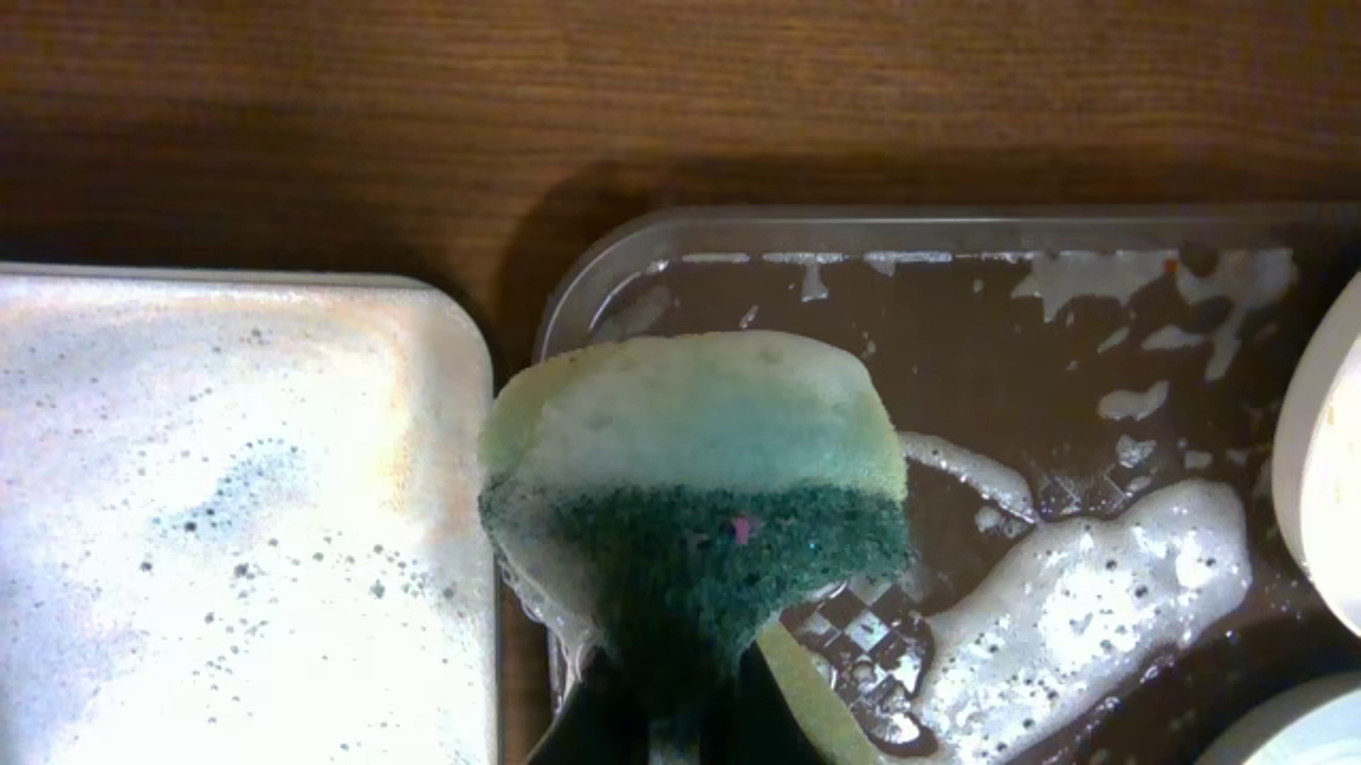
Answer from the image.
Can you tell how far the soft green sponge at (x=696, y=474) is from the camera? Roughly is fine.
8 centimeters
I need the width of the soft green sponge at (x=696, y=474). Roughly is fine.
5 centimeters
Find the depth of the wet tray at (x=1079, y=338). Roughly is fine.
22 centimeters
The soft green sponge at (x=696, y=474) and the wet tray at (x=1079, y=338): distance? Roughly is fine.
19 centimeters
